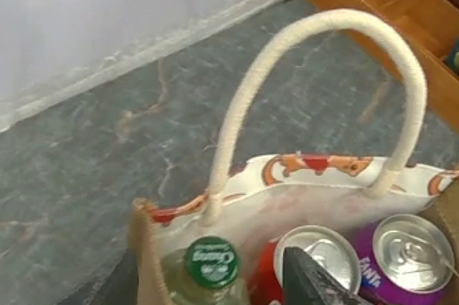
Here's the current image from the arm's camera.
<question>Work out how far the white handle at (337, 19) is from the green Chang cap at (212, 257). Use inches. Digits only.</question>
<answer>4.8</answer>
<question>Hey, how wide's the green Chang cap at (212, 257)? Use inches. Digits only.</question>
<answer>1.0</answer>
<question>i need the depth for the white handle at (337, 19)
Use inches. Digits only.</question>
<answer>9.5</answer>
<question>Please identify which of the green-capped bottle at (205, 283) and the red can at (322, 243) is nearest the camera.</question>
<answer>green-capped bottle</answer>
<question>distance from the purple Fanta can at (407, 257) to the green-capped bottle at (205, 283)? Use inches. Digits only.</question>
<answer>6.0</answer>
